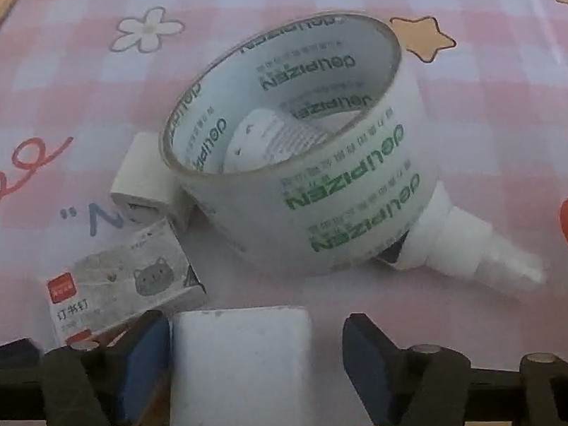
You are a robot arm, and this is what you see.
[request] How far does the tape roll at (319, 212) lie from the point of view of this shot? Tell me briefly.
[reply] 143 mm from the camera.
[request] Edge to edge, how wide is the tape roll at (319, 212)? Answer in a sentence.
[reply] That'd be about 72 mm.
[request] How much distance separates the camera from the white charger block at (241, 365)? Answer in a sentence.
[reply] It's about 149 mm away.
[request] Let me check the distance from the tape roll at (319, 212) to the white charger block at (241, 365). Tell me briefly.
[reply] About 50 mm.
